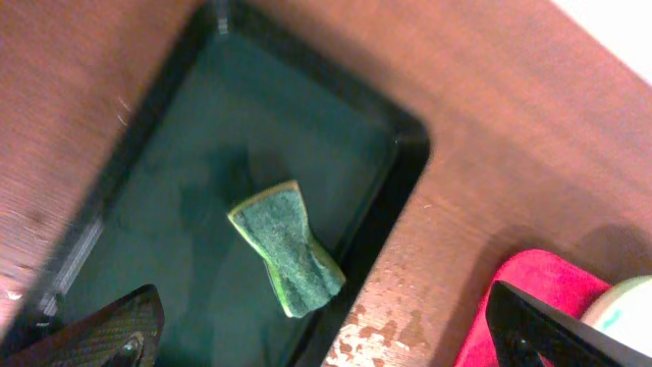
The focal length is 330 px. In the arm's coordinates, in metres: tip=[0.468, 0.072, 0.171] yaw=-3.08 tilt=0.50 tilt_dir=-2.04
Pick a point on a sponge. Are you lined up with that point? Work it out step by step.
Sponge: pixel (268, 218)
Spot straight below the gripper: (271, 227)
Offset right in the picture ≈ -0.002 m
Offset up in the picture ≈ 0.006 m
Picture right, in the arm's axes = (cos(yaw), sin(yaw)) = (cos(-3.08), sin(-3.08)) = (-0.998, -0.062)
Picture up, in the arm's axes = (-sin(yaw), cos(yaw)) = (0.062, -0.998)
Move = offset right × picture right + offset up × picture up = -0.002 × (-0.998, -0.062) + 0.006 × (0.062, -0.998) = (0.002, -0.006) m
New position = tip + move = (0.468, 0.072) + (0.002, -0.006) = (0.470, 0.066) m
Length of the move = √(0.002² + (-0.006)²) = 0.006 m
Lined up (within 0.02 m)? 0.006 < 0.02, so yes
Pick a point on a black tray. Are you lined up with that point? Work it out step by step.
Black tray: pixel (257, 116)
Spot straight below the gripper: (271, 227)
Offset right in the picture ≈ -0.008 m
Offset up in the picture ≈ 0.080 m
Picture right, in the arm's axes = (cos(yaw), sin(yaw)) = (cos(-3.08), sin(-3.08)) = (-0.998, -0.062)
Picture up, in the arm's axes = (-sin(yaw), cos(yaw)) = (0.062, -0.998)
Move = offset right × picture right + offset up × picture up = -0.008 × (-0.998, -0.062) + 0.080 × (0.062, -0.998) = (0.013, -0.079) m
New position = tip + move = (0.468, 0.072) + (0.013, -0.079) = (0.481, -0.007) m
Length of the move = √(0.013² + (-0.079)²) = 0.080 m
Lined up (within 0.02 m)? 0.080 ≥ 0.02, so no
